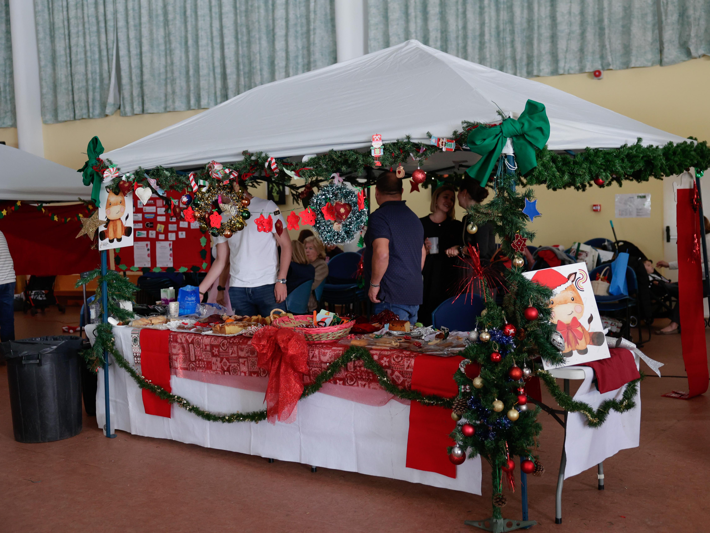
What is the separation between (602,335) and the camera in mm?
2681

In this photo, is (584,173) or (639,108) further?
(639,108)

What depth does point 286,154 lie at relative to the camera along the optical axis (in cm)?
334

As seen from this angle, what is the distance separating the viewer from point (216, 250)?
415 cm

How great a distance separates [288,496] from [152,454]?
109 cm

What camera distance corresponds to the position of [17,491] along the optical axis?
3.22m

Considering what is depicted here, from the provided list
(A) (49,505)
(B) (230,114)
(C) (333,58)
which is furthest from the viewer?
(C) (333,58)

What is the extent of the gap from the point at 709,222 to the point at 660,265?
748mm

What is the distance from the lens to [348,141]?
3.12 meters

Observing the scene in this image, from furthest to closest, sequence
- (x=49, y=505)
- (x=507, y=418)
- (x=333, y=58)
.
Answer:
(x=333, y=58), (x=49, y=505), (x=507, y=418)

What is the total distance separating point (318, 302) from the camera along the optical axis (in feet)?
20.4

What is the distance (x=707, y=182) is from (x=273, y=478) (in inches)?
269

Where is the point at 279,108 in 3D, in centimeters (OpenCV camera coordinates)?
(-47, -98, 381)

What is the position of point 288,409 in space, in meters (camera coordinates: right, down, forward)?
(-0.35, 0.75, 3.20)

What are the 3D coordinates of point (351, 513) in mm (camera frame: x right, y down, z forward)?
(-18, 1146, 2829)

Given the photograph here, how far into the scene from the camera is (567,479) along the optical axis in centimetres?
316

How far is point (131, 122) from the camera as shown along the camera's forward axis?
10174mm

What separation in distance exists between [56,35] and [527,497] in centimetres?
1089

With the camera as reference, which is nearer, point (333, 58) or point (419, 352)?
point (419, 352)

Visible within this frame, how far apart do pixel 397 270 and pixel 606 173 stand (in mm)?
1285

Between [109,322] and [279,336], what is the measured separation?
148 centimetres

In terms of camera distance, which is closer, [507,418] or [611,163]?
[507,418]

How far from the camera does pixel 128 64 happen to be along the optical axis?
33.2 feet
